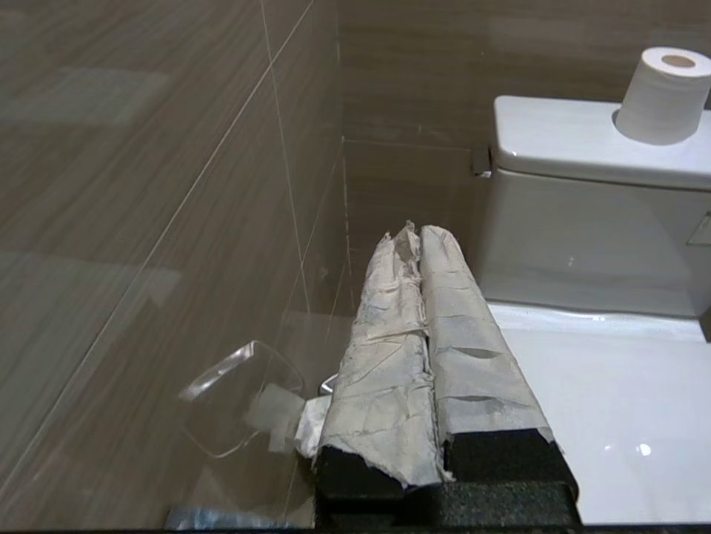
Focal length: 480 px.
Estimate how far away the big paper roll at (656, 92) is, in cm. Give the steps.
Real span ≈ 10.3 cm
Edges: (630, 84), (703, 108)
Apparent span = sqrt((703 - 630)^2 + (108 - 84)^2) = 77 px
Depth = focal length * real span / apparent span = 480 * 10.3 / 77 = 64.2 cm
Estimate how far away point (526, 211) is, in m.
0.71
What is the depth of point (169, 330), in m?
0.35
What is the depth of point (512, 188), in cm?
68.0
